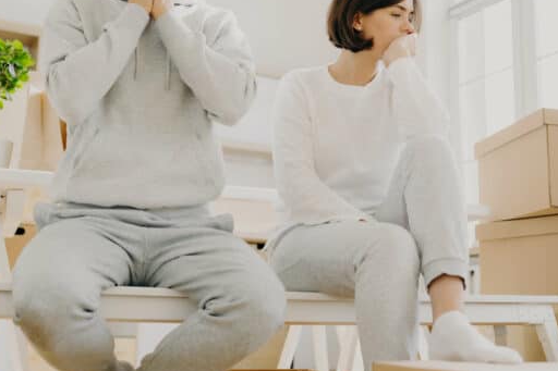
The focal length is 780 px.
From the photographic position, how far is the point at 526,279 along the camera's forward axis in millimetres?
1943

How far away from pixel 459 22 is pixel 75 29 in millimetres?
2595

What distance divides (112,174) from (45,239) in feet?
0.53

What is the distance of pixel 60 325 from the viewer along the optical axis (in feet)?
3.50

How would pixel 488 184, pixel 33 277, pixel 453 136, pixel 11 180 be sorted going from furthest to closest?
pixel 453 136
pixel 488 184
pixel 11 180
pixel 33 277

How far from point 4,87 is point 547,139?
4.52 feet

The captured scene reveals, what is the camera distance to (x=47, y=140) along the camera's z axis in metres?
2.32

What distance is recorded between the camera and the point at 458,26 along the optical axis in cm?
361

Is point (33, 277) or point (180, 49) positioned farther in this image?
point (180, 49)

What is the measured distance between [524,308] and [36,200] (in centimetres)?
128

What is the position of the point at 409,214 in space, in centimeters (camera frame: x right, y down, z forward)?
(21, 5, 126)

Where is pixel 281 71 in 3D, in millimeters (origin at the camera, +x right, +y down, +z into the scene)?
(14, -588, 3988)

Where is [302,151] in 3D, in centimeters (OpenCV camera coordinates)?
(4, -6, 146)

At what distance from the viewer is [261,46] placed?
4008mm

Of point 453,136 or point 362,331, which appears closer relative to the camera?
point 362,331

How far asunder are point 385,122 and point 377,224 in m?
0.35

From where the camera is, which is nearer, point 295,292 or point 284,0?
point 295,292

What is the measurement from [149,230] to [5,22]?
7.97ft

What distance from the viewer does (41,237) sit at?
1.17m

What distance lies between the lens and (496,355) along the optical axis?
3.24 feet

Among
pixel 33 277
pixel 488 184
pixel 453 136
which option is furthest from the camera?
pixel 453 136

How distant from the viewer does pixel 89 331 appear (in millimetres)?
1092

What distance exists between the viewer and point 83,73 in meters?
1.24
